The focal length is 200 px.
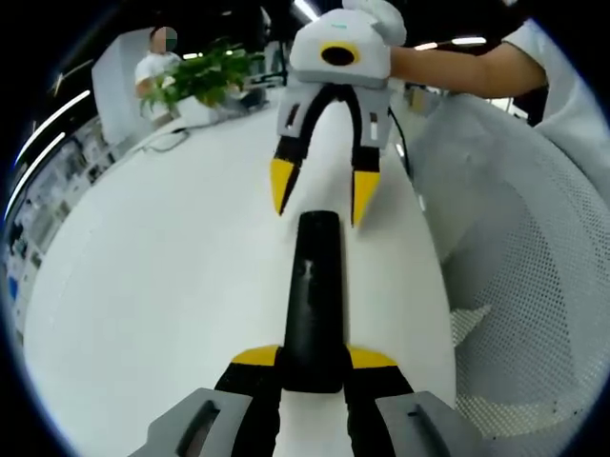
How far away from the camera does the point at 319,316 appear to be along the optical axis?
4.80 inches

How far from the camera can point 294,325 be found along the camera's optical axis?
0.122 meters

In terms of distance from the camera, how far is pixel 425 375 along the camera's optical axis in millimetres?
107

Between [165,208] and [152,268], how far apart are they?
4.51 inches

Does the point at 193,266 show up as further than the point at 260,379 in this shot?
Yes

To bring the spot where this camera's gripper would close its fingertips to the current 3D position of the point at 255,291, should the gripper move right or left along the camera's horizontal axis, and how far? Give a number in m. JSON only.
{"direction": "left", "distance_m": 0.046}

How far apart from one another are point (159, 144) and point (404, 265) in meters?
0.804

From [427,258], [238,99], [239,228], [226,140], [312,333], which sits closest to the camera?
[312,333]

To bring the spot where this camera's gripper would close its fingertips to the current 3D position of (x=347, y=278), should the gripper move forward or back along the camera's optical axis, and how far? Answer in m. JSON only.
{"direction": "forward", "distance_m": 0.038}

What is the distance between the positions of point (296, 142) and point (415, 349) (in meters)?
0.189

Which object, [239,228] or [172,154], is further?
[172,154]

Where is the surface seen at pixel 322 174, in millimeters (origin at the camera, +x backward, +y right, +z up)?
(-263, 10, 94)

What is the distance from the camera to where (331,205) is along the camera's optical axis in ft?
0.726

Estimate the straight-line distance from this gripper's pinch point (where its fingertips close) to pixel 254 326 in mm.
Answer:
47

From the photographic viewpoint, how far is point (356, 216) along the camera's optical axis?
169 mm

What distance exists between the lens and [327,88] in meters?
0.137

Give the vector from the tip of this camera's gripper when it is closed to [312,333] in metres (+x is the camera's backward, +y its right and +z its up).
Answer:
(0.010, 0.001, -0.004)

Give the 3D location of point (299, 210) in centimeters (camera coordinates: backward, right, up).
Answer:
(-21.7, -1.7, 3.6)

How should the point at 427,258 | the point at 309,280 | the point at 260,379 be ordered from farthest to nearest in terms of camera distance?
the point at 427,258, the point at 309,280, the point at 260,379

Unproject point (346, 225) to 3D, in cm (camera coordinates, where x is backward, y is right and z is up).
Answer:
(-20.0, 3.1, 1.9)

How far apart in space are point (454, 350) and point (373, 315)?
3.05 inches

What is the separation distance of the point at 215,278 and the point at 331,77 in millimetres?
201

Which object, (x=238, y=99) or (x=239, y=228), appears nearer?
(x=239, y=228)

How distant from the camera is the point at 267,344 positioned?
13.2 cm

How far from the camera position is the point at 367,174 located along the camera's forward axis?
0.510 ft

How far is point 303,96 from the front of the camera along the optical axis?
0.138 metres

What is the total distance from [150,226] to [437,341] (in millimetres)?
364
